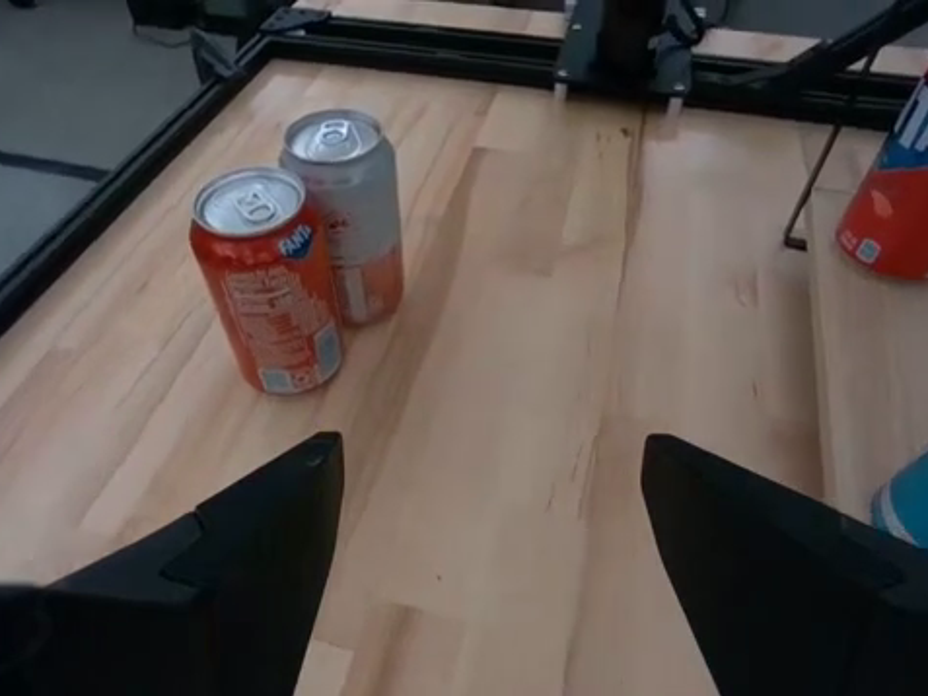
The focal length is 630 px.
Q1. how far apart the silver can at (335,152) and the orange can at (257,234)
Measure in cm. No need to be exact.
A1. 7 cm

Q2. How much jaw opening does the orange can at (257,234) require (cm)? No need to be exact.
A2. 6 cm

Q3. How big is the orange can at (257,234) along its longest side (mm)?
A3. 124 mm

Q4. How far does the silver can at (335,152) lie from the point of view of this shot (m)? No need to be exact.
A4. 0.33 m

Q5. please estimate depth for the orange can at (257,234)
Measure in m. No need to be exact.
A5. 0.29 m

